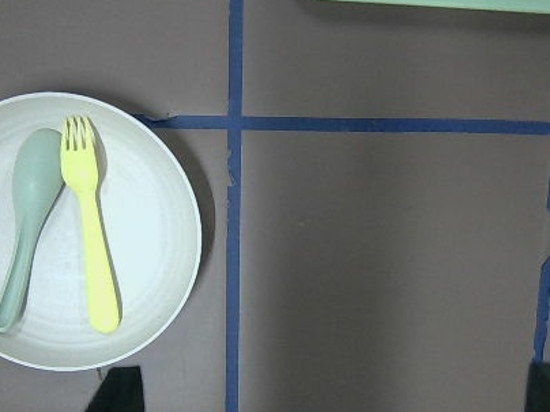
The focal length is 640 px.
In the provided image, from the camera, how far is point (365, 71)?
460 mm

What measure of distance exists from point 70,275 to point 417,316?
264 millimetres

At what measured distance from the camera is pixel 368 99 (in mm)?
463

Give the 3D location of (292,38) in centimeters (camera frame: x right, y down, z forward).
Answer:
(1.2, -11.9, 45.6)

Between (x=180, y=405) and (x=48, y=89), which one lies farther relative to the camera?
(x=180, y=405)

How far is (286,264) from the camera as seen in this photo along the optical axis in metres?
0.480

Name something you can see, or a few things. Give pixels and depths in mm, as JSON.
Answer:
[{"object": "yellow fork", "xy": [93, 244], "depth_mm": 463}]

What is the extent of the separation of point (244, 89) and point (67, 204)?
0.154 meters

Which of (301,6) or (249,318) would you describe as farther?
(249,318)

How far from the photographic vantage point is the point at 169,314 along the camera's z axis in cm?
46.3

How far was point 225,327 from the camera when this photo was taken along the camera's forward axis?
1.596 feet

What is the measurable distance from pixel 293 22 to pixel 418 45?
0.091 metres

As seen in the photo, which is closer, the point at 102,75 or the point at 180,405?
the point at 102,75

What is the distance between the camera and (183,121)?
0.465 metres

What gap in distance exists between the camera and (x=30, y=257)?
1.532 ft

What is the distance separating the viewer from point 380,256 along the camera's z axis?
0.479m

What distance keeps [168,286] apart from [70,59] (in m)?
0.177

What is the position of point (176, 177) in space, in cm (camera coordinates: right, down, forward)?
(-7.0, -2.0, 45.6)
